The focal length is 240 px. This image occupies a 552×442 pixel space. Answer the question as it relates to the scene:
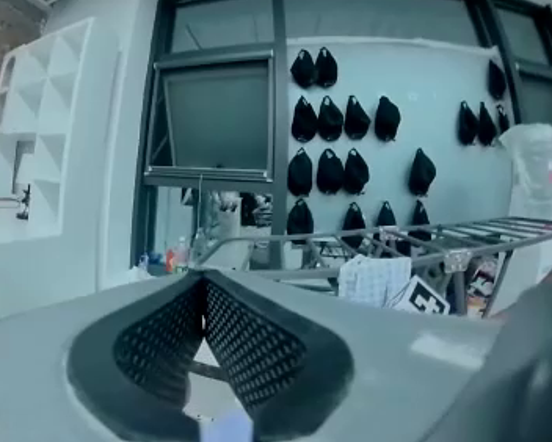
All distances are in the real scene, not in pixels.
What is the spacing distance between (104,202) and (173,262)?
554 mm

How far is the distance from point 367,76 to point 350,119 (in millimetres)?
351

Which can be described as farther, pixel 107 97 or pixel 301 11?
pixel 301 11

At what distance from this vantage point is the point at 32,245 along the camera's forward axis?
673 millimetres

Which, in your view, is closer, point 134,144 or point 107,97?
point 107,97

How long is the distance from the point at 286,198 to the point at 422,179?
797mm

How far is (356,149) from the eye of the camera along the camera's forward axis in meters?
1.413

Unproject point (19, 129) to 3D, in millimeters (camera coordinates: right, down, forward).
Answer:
(-1451, -434, 775)

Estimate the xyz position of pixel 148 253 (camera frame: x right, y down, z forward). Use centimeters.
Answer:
(-89.5, 27.3, 157.8)

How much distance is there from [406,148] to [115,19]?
212.0 centimetres

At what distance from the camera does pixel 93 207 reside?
1.021 meters

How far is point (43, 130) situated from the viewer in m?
0.770

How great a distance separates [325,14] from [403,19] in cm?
60.6

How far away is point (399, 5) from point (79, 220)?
101.54 inches

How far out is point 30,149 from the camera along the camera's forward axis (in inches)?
41.28

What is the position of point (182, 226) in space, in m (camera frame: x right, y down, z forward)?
(-0.668, 0.062, 1.662)

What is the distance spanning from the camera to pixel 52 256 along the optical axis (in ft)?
2.598

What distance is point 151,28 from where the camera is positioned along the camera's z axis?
1163mm

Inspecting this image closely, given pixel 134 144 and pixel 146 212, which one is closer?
pixel 134 144

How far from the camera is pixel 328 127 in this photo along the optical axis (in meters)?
1.330

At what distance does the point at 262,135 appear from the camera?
1.518 m
